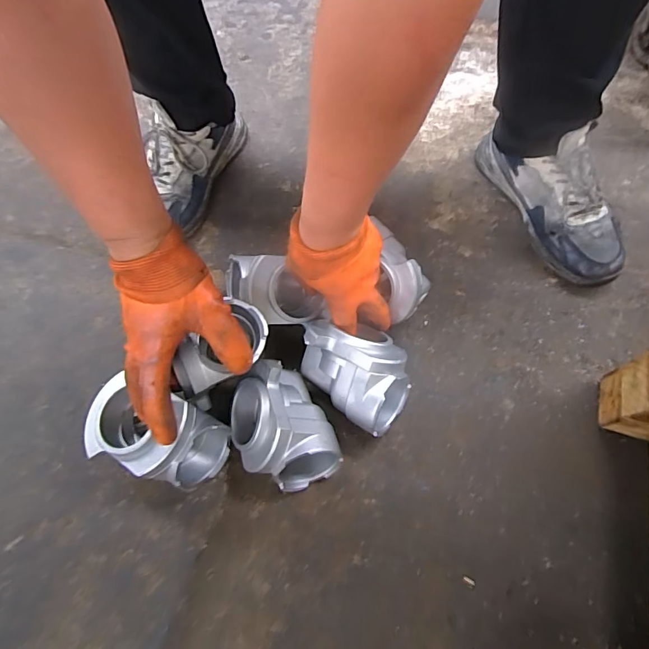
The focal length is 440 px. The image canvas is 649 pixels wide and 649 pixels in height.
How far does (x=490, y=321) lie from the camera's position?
0.562 metres

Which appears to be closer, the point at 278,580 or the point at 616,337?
the point at 278,580

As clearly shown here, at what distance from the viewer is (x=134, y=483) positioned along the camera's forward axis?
478mm

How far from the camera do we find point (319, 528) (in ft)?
1.504

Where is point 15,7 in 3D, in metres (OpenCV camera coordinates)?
(-0.158, -0.163, 0.226)

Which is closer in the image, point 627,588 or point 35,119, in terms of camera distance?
point 35,119

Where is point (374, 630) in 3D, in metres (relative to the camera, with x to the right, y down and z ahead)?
(0.046, 0.285, 0.410)

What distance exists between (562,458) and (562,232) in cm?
27.3

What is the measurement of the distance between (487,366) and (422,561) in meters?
0.233

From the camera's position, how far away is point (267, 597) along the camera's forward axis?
1.421 ft

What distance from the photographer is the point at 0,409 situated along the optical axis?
51.8 cm

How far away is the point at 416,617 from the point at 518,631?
9.5 cm

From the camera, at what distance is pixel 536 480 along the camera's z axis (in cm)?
47.2

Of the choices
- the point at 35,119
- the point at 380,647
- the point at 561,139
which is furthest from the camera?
the point at 561,139

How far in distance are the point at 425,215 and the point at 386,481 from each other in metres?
0.369

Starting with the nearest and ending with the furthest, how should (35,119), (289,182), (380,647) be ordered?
(35,119) < (380,647) < (289,182)

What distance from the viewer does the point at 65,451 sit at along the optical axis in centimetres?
50.2

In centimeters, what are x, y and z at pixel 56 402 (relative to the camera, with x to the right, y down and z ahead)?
(-32.2, 9.3, 52.8)

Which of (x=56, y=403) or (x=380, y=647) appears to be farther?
(x=56, y=403)

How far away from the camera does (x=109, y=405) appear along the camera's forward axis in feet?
1.443

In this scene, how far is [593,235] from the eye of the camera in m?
0.548

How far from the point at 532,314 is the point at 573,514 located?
9.27 inches

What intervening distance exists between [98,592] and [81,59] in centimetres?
46.6
